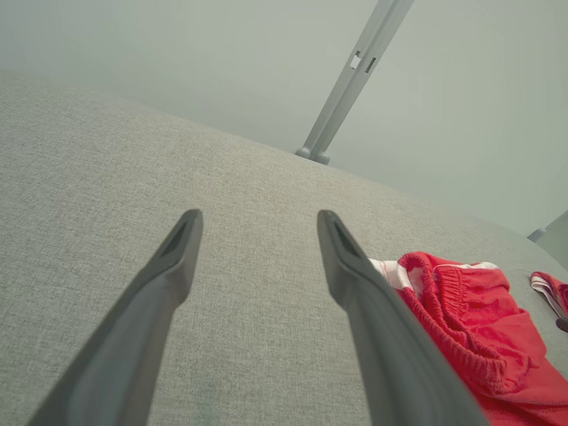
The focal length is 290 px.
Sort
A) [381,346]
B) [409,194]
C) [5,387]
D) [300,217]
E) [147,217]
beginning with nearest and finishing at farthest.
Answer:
[381,346]
[5,387]
[147,217]
[300,217]
[409,194]

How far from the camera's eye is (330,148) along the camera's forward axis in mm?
764

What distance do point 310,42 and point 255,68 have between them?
0.411 ft

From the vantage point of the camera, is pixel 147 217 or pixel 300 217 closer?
pixel 147 217

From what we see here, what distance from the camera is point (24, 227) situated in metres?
0.170

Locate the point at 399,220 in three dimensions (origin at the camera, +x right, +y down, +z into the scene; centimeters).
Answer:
(15.0, 0.9, 39.1)

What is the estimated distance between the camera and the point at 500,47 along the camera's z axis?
0.651 m

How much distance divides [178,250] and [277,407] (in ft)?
0.429

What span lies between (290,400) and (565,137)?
106.0 cm

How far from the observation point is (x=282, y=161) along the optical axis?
15.42 inches

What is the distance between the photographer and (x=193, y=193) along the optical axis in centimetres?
25.8

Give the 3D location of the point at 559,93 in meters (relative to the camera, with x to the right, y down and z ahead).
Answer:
(0.683, -0.297, 0.739)

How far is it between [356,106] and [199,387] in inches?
27.03

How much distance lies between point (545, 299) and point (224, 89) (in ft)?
2.168

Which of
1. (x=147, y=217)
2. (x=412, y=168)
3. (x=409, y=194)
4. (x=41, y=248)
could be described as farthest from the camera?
(x=412, y=168)

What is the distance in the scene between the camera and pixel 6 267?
0.492ft

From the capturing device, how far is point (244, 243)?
24.1 cm

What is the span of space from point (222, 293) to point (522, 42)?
84.5cm

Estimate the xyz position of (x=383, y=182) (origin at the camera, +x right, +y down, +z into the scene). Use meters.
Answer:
(0.282, -0.089, 0.852)

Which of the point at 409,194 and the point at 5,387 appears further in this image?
the point at 409,194

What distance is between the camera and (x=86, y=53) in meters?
0.530

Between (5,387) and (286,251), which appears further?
(286,251)

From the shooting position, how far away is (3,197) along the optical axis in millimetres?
177
